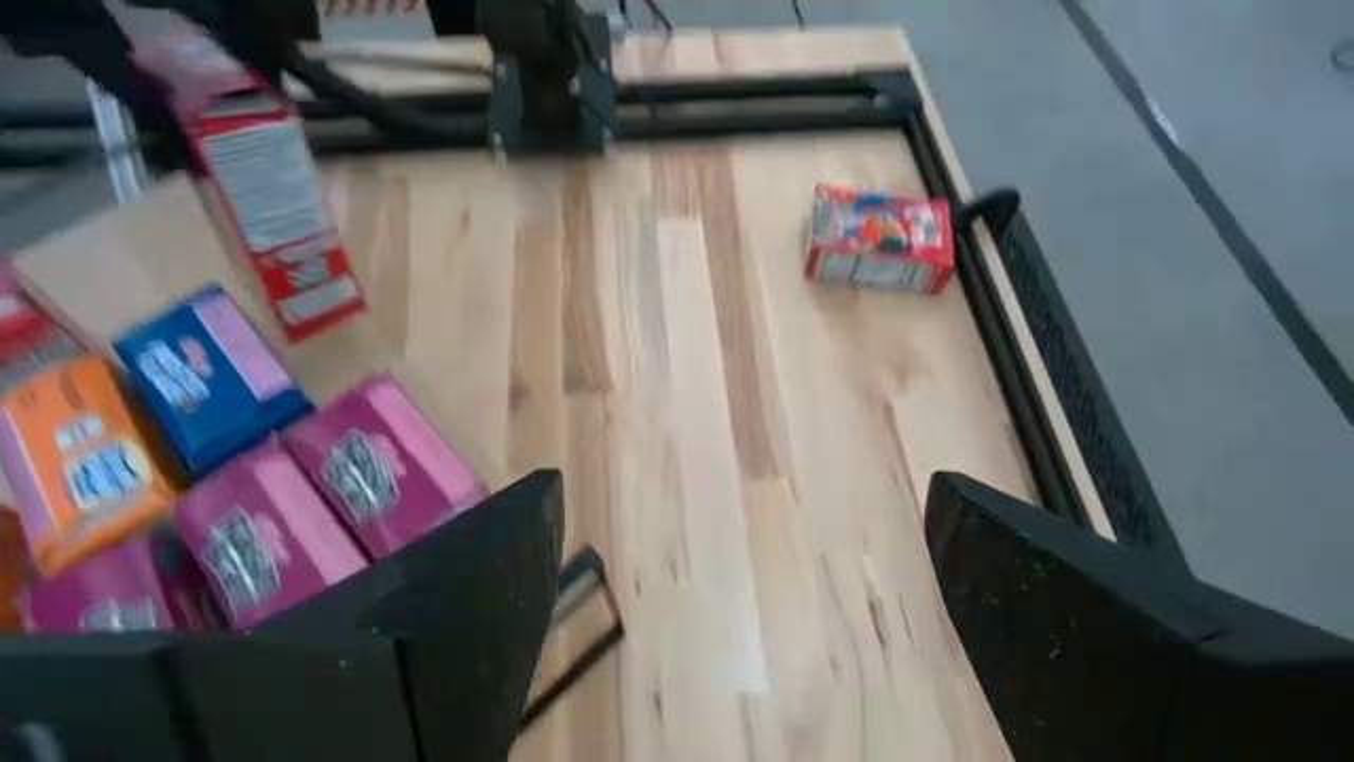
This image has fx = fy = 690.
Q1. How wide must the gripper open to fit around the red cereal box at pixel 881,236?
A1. ~8.1 centimeters.

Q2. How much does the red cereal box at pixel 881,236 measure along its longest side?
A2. ~12.4 centimeters.

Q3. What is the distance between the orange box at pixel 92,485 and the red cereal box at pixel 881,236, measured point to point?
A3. ~54.8 centimeters.

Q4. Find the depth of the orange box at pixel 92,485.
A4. ~22.1 centimeters.

